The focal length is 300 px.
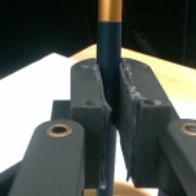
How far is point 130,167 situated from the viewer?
0.086 m

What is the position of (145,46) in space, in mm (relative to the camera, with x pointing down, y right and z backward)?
(-253, 231, -1470)

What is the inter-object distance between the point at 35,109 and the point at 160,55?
46.33 inches

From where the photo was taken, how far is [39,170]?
0.061 meters

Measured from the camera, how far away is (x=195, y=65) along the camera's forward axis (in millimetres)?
1530

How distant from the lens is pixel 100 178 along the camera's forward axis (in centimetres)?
8.7

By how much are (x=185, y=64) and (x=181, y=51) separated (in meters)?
0.131

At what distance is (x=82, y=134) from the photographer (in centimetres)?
7.3

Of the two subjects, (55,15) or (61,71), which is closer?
(61,71)

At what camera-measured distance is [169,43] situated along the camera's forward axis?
1.437m

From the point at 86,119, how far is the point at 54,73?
39.7 centimetres

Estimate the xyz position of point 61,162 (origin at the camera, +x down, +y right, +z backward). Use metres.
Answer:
(0.014, -0.008, -0.063)

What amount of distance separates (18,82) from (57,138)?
0.413m

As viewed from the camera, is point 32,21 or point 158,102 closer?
point 158,102

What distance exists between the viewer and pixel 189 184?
6.3 cm

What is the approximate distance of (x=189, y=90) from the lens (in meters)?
0.398

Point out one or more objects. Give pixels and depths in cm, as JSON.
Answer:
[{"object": "blue handle", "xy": [109, 49], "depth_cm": 10.2}]
